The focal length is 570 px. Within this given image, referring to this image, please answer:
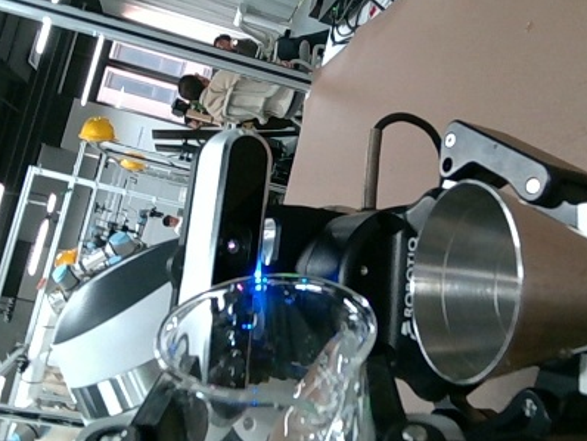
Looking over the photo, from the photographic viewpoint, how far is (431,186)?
59.8 centimetres

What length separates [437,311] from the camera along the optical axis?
20.0cm

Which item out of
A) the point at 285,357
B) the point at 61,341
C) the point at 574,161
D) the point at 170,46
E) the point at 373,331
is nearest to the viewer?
the point at 373,331

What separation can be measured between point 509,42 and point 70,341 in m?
0.429

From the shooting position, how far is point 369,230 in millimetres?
252

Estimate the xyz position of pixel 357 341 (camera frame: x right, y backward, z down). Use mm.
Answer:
(17, -151, 31)

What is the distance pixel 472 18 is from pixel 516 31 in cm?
10.5

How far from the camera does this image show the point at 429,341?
0.196 meters

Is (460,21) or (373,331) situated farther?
(460,21)

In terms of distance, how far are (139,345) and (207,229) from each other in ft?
0.327

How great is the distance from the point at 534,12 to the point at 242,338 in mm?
426

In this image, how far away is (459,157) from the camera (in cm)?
23.3

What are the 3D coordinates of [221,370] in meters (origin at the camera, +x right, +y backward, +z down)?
(-0.020, -0.168, 0.043)

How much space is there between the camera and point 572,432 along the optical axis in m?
0.172

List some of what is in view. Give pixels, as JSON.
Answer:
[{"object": "clear glass beaker", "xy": [270, 407]}, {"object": "steel cup", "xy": [506, 282]}]

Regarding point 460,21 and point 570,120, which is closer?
point 570,120

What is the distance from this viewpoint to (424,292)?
0.206 m

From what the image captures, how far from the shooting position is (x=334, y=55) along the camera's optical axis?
3.971 ft
